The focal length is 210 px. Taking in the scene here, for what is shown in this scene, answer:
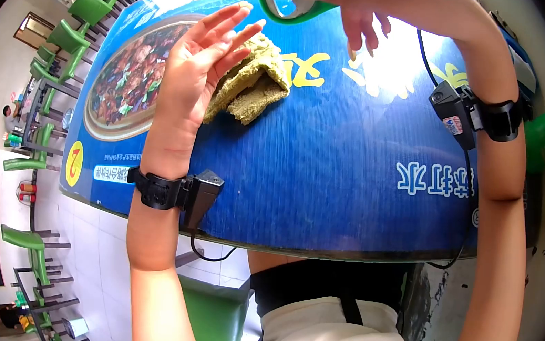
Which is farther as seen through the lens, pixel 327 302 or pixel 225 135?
pixel 327 302

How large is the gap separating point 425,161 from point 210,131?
0.29 m

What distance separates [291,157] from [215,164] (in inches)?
3.94

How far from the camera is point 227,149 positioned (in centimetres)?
27.8

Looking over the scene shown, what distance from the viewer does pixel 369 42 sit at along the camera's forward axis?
126mm

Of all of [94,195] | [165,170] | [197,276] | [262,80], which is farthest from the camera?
[197,276]

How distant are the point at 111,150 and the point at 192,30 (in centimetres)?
31.7

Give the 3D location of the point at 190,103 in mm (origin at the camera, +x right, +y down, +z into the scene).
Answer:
(-74, -62, 177)

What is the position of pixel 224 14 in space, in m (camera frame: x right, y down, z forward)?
(-0.045, -0.157, 0.166)

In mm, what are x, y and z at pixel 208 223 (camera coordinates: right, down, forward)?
(-85, 71, 270)

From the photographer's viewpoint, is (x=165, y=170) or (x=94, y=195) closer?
(x=165, y=170)

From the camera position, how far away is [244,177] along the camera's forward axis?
0.27 meters

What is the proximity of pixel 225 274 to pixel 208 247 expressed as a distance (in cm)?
19.1

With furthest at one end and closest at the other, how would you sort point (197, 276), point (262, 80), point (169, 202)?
point (197, 276) → point (262, 80) → point (169, 202)

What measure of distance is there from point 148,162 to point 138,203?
5.6 cm

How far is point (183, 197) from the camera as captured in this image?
226mm

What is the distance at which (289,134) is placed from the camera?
0.871ft

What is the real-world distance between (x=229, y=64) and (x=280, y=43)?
5.84 inches

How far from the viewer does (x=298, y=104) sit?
271 millimetres

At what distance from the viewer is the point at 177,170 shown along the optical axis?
21.0 centimetres

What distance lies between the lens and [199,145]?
0.926 ft

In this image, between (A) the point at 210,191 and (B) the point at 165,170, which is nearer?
(B) the point at 165,170

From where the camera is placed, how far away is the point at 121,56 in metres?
0.39
